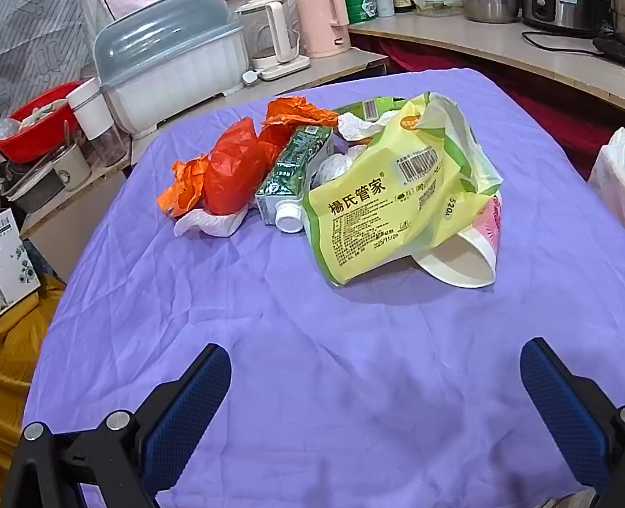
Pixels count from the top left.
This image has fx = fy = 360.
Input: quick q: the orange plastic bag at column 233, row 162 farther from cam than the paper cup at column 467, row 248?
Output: yes
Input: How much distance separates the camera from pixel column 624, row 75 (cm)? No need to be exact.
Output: That's 42 cm.
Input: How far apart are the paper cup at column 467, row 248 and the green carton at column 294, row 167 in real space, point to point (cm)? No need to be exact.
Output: Approximately 19 cm.
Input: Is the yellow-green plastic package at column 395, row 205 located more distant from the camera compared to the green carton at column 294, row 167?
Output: no
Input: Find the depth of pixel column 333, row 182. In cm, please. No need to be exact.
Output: The depth is 29 cm.
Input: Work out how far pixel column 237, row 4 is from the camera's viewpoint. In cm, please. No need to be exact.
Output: Depth: 89 cm.
